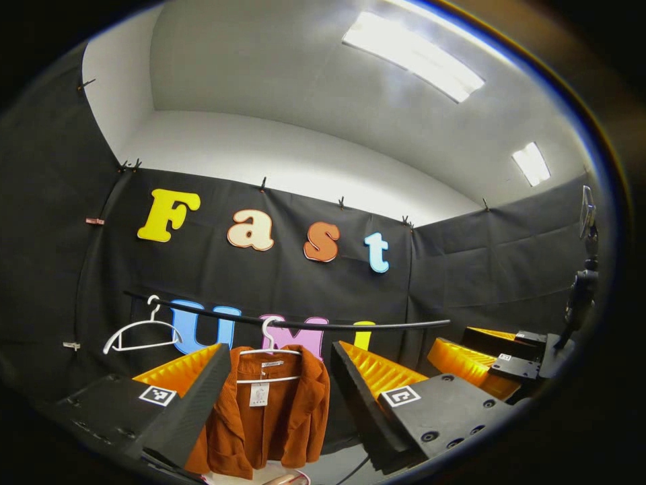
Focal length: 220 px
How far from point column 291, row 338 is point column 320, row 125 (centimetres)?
approx. 219.4 centimeters
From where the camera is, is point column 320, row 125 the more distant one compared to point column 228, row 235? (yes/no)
yes
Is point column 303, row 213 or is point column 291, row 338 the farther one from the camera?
point column 303, row 213
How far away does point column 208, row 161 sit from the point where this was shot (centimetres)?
approx. 160.2 centimeters
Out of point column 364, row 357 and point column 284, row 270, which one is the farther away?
point column 284, row 270
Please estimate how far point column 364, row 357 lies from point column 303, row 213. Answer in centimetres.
approx. 112.5 centimeters
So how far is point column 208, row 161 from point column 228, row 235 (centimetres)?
approx. 113.4 centimeters
